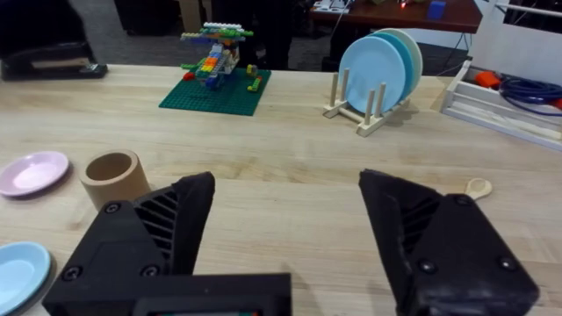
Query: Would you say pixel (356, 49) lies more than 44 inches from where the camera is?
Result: no
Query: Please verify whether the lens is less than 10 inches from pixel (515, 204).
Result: no
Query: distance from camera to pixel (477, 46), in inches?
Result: 21.4
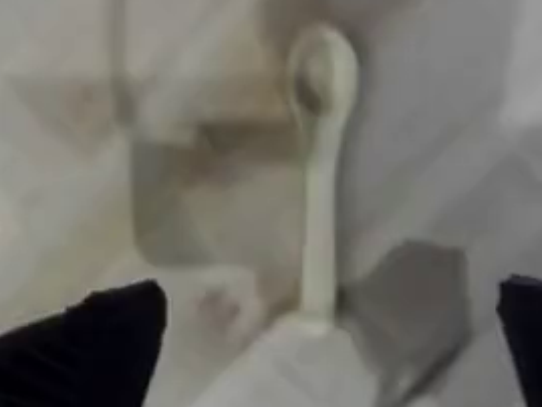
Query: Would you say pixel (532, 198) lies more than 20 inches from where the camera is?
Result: no
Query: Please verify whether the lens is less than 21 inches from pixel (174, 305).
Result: yes
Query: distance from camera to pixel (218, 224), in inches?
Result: 11.1
